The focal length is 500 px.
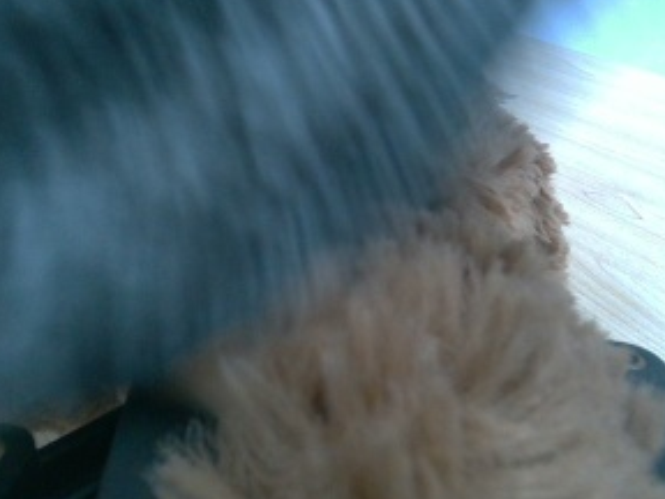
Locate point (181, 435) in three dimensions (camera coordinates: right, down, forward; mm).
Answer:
(-20, 24, 65)

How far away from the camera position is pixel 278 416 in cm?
6.5

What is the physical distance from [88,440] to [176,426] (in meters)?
0.014

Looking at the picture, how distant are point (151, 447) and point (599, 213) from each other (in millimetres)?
258

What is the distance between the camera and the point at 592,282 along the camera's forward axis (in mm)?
220

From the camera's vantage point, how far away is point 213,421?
2.63 inches

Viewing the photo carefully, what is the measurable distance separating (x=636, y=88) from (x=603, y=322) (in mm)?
274

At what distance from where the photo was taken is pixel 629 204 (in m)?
0.268

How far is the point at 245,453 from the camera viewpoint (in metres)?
0.063

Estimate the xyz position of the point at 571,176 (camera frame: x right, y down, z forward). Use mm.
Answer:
(136, -42, 287)

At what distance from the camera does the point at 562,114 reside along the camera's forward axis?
0.349 m

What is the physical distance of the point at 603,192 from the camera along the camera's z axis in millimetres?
276

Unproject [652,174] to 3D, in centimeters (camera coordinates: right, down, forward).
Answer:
(18.7, -4.4, 29.4)

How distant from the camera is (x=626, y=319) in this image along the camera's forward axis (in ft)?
0.672

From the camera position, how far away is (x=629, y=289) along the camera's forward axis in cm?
21.8
